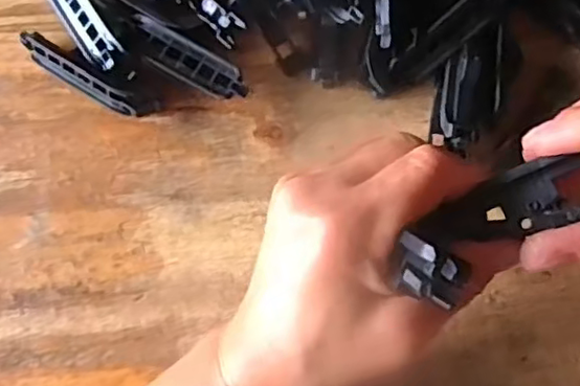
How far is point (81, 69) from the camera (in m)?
0.319
